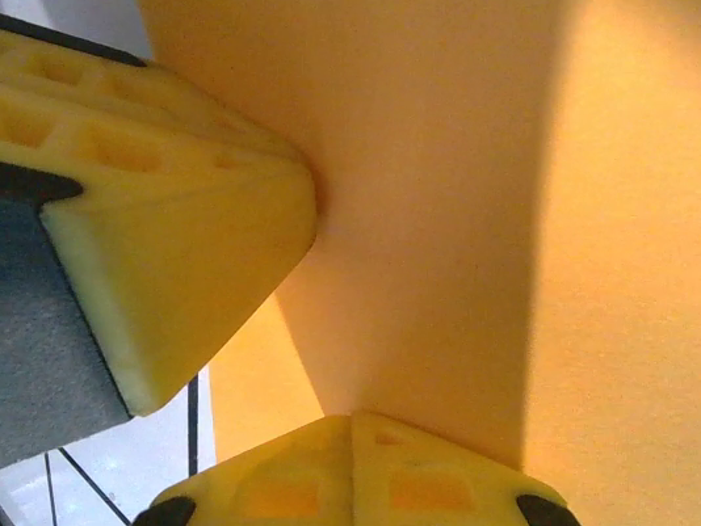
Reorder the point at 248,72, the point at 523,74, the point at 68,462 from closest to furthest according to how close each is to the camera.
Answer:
the point at 523,74 → the point at 248,72 → the point at 68,462

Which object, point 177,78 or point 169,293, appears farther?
point 177,78

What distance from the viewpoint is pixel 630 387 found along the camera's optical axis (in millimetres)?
63

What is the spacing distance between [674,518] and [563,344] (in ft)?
0.079

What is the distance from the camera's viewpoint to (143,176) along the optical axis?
6.0 cm

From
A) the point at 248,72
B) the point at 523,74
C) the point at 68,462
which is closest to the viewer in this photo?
the point at 523,74

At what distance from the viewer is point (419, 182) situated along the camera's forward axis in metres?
0.074

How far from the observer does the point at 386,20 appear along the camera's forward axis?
7.1 centimetres

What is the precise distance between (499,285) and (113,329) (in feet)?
0.162

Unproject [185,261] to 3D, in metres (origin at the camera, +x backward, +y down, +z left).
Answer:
(-0.064, 0.000, 0.020)

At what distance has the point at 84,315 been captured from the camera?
0.059 metres

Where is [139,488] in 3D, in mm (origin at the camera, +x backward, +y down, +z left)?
(-161, 71, 66)

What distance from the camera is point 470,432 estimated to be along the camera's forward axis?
0.260 feet

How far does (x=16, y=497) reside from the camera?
26.1cm

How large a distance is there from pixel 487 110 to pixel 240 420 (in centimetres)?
8.6

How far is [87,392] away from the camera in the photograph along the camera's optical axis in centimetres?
6.7

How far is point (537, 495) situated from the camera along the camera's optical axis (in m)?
0.064

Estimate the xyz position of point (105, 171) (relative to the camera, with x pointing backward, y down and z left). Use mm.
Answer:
(-58, -10, 28)

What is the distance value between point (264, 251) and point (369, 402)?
34mm

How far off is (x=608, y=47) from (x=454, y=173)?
0.023 meters

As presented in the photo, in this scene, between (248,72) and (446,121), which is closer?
(446,121)

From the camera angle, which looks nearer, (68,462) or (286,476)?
(286,476)

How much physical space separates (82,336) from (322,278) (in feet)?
0.133
